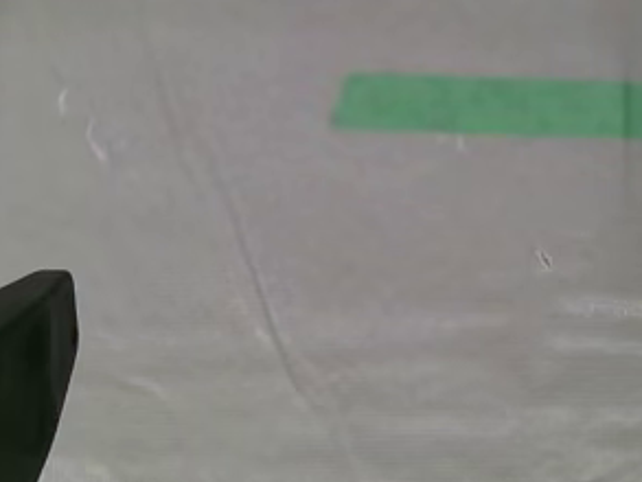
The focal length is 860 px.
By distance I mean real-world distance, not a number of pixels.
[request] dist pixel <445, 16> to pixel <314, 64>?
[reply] The distance is about 0.045 metres.
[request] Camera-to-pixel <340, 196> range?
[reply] About 0.271 metres from the camera.
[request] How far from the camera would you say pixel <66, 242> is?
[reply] It's about 0.269 metres away.
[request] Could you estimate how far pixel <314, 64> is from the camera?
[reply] Somewhere near 0.271 metres.
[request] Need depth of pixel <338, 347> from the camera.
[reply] About 0.270 metres.
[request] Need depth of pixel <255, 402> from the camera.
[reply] About 0.269 metres from the camera.
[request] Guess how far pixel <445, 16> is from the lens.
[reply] Looks like 0.272 metres.
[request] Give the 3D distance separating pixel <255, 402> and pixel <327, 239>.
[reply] Just about 0.054 metres.
